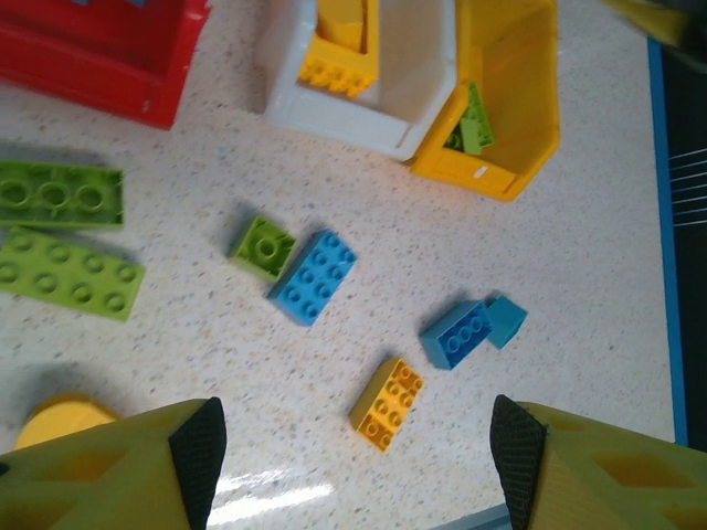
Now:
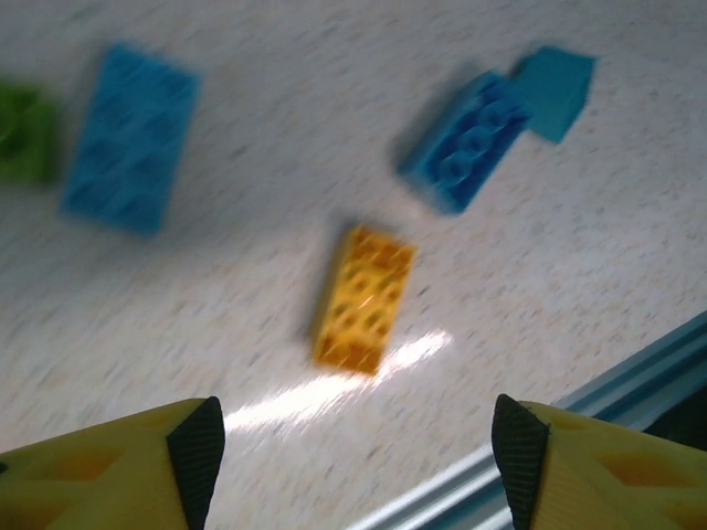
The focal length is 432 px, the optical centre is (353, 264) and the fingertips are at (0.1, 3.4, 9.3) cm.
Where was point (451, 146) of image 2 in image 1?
[452, 332]
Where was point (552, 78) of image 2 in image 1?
[505, 314]
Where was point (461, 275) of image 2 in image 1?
[434, 408]
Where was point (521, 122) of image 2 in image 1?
[488, 331]
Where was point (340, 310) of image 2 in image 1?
[380, 402]
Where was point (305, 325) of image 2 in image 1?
[349, 407]
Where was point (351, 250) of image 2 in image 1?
[395, 369]
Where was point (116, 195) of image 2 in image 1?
[304, 297]
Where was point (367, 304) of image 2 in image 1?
[394, 404]
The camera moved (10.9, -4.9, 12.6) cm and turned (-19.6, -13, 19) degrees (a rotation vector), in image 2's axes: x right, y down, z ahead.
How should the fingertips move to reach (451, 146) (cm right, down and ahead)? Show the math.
Match in image 1: (452, 332)
Lens distortion: small
With the camera's turn undone = (452, 332) rotated by (19.6, 13, -19) degrees = (558, 126)
Shift in x = 558 - 451 = 107 px
Pixels from centre = 558 - 353 = 205 px
Depth = (focal length × move right - pixels from centre × move ahead) / shift = (432 × 10.9 - 205 × 12.6) / 107 = (4708.8 - 2583) / 107 = 2125.8 / 107 = 19.9 cm
Right of the camera = (x - centre x) × depth / focal length = (451 - 353) × 19.9 / 432 = 4.5 cm
Down from the camera = (y - centre y) × depth / focal length = (146 - 264) × 19.9 / 432 = -5.4 cm
From the fingertips = (right, down, depth) - fingertips = (4.5, -5.4, 19.9) - (0.1, 3.4, 9.3) = (4.4, -8.8, 10.6) cm
Between the fingers? no
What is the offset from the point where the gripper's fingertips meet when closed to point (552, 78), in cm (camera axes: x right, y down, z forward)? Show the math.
Match in image 1: (505, 314)
Lens distortion: small
With the camera's turn undone = (505, 314) rotated by (19.6, 13, -19) degrees = (619, 83)
Shift in x = 619 - 552 = 67 px
Pixels from centre = 619 - 353 = 266 px
Depth = (focal length × move right - pixels from centre × move ahead) / shift = (432 × 10.9 - 266 × 12.6) / 67 = (4708.8 - 3351.6) / 67 = 1357.2 / 67 = 20.3 cm
Right of the camera ≈ 9.5 cm
Down from the camera ≈ -8.8 cm
From the fingertips = (right, down, depth) - fingertips = (9.5, -8.8, 20.3) - (0.1, 3.4, 9.3) = (9.4, -12.2, 11.0) cm
Between the fingers? no
